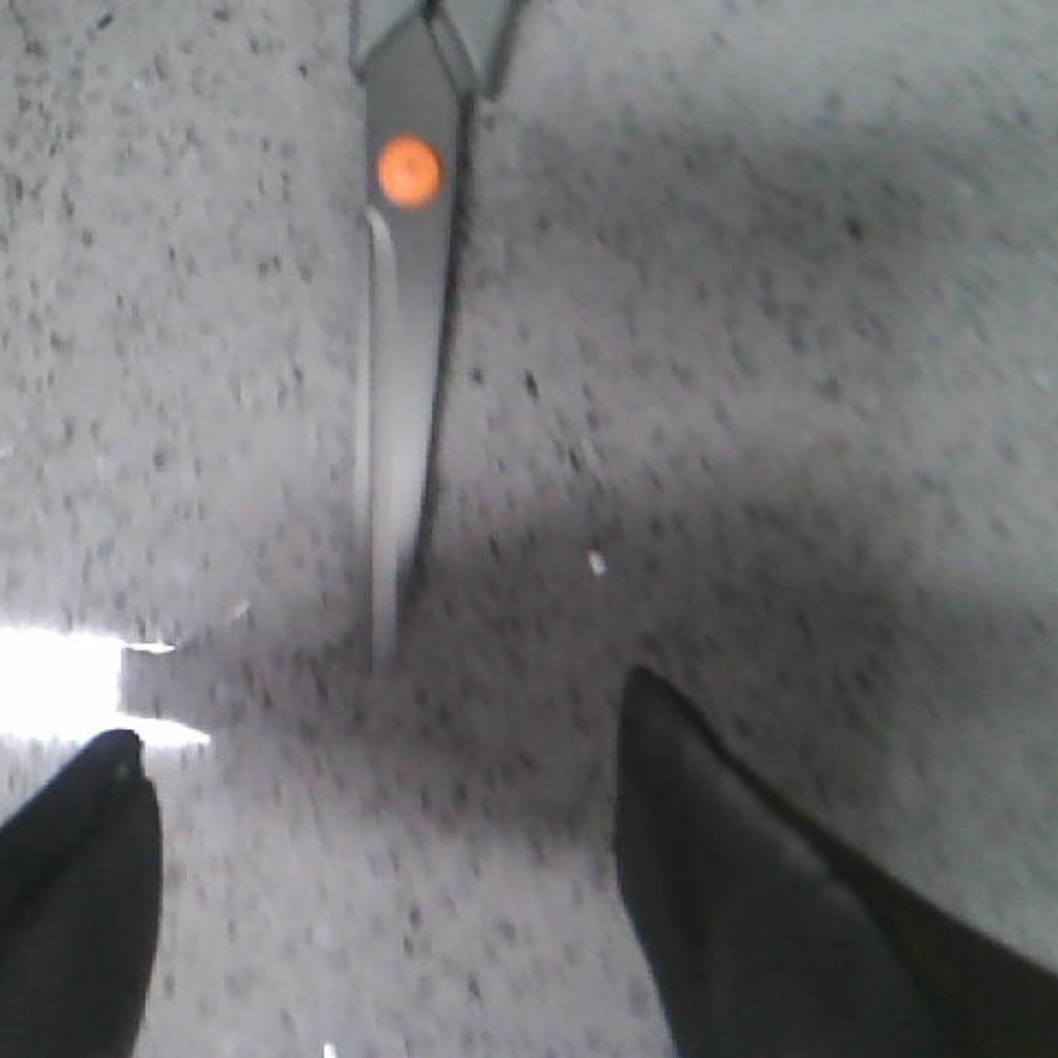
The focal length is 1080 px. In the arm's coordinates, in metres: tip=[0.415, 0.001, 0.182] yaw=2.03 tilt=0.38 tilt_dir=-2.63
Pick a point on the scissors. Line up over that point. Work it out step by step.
Scissors: at (426, 60)
Going straight down, the gripper lands at: (406, 701)
Offset right in the image ≈ 0.007 m
Offset up in the image ≈ 0.104 m
Image right, in the arm's axes = (cos(yaw), sin(yaw)) = (cos(2.03), sin(2.03)) = (-0.443, 0.896)
Image up, in the arm's axes = (-sin(yaw), cos(yaw)) = (-0.896, -0.443)
Move = offset right × image right + offset up × image up = 0.007 × (-0.443, 0.896) + 0.104 × (-0.896, -0.443) = (-0.096, -0.040) m
Target = tip + move = (0.415, 0.001) + (-0.096, -0.040) = (0.319, -0.039) m
Length of the move = √((-0.096)² + (-0.040)²) = 0.104 m
Lined up before the move (within 0.02 m)? 0.104 ≥ 0.02, so no
